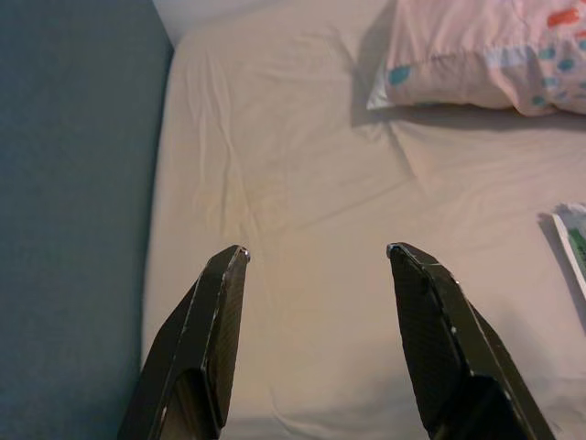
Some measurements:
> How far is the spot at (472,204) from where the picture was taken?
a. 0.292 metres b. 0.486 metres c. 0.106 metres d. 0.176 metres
b
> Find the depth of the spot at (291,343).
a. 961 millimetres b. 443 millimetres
b
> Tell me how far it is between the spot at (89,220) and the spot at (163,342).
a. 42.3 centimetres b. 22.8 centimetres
a
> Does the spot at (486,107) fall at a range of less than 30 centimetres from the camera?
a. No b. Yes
a
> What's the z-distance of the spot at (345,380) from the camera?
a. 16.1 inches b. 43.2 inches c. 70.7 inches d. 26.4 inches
a
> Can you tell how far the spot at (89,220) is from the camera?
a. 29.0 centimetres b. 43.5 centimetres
b
